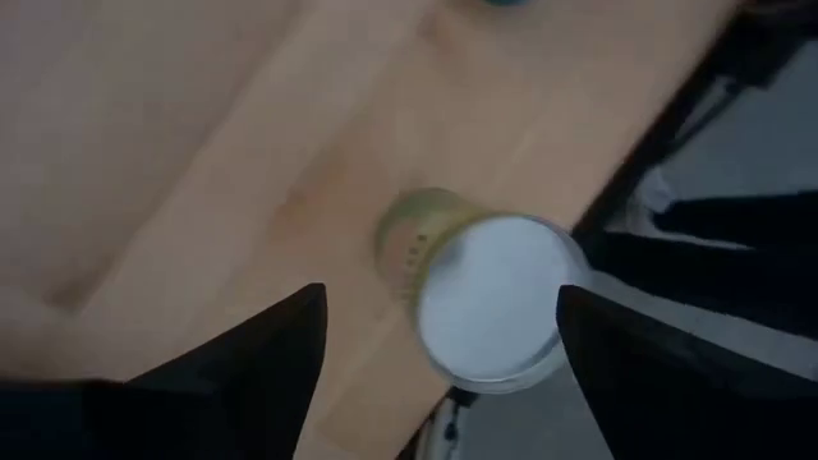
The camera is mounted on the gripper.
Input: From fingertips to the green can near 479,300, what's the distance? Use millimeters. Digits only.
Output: 46
